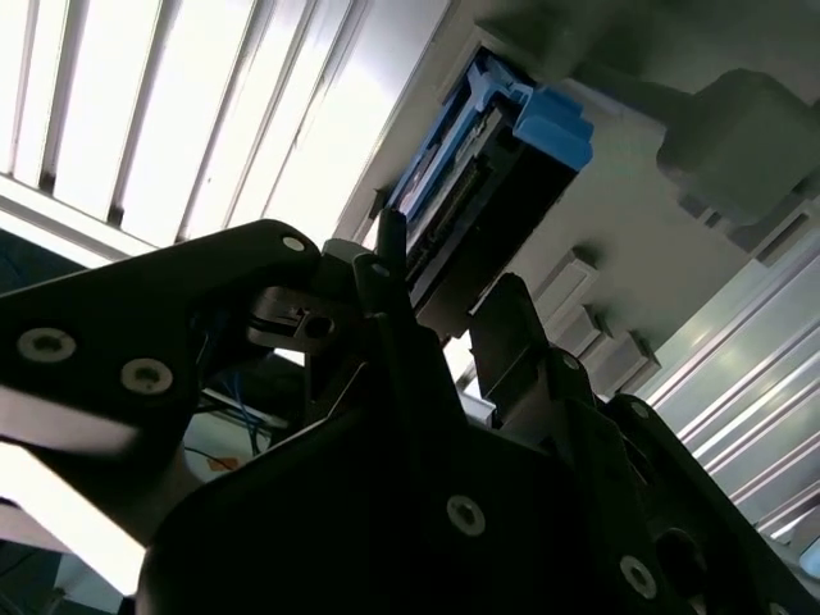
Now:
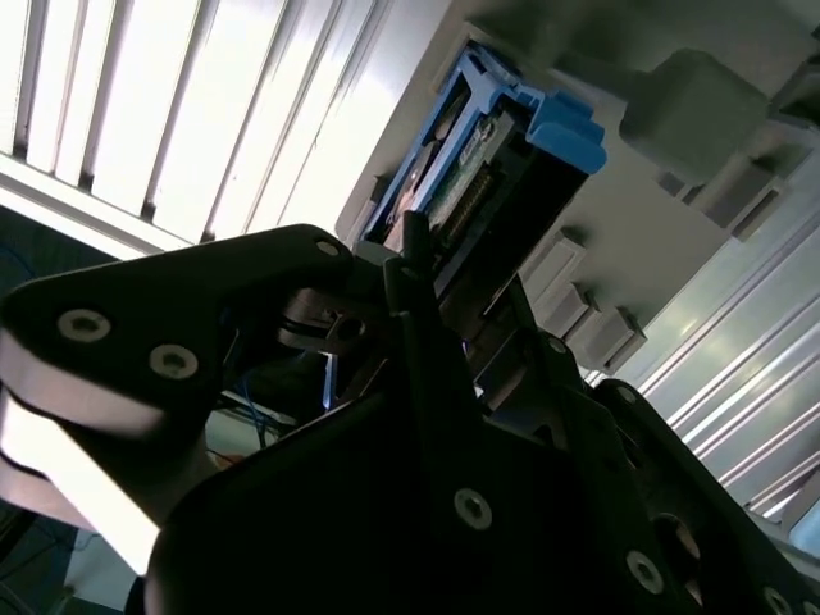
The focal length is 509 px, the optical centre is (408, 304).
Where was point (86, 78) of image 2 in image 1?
[43, 71]
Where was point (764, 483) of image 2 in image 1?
[773, 503]
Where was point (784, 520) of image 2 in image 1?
[794, 542]
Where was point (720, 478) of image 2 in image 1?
[731, 495]
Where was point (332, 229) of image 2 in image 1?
[315, 237]
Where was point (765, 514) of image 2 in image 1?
[773, 534]
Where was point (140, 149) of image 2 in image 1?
[105, 149]
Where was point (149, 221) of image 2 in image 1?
[116, 226]
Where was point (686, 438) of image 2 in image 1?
[696, 453]
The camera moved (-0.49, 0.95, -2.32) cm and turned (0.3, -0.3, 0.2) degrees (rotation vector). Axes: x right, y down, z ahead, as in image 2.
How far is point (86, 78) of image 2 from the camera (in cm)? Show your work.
Same point in image 1: (43, 71)
Lens distortion: small
Without the rotation = (43, 71) rotated by (-0.3, 0.3, -0.2) degrees = (47, 76)
Disparity in x = 47 - 86 = -39 px
Pixels from centre = 47 - 408 = -361 px
Depth = (focal length * move right - pixels from centre * move ahead) / disparity = (509 * (-0.49) - (-361) * (-2.32)) / (-39) = (-249.41 - 837.52) / (-39) = -1086.93 / (-39) = 27.9 cm
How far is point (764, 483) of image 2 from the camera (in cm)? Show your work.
Same point in image 1: (773, 503)
Lens distortion: small
Without the rotation = (773, 503) rotated by (-0.3, 0.3, -0.2) degrees = (779, 506)
Disparity in y = 506 - 483 = 23 px
Pixels from centre = 506 - 304 = 202 px
Depth = (focal length * move down - pixels from centre * move ahead) / disparity = (509 * 0.95 - 202 * (-2.32)) / 23 = (483.55 - (-468.64)) / 23 = 952.19 / 23 = 41.4 cm
